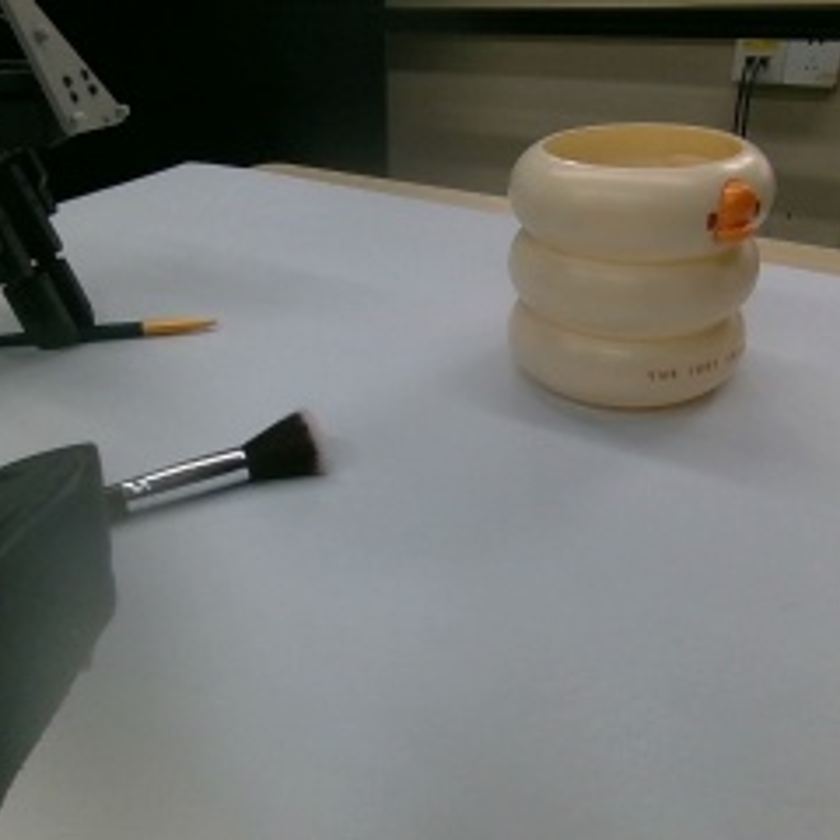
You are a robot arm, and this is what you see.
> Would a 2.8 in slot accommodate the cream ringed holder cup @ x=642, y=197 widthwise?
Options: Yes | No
No
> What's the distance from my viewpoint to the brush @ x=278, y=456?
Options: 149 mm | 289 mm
289 mm
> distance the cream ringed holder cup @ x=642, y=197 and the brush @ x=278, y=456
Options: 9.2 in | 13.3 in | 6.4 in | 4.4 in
6.4 in
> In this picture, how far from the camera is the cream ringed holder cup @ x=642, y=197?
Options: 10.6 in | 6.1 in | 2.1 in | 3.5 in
10.6 in
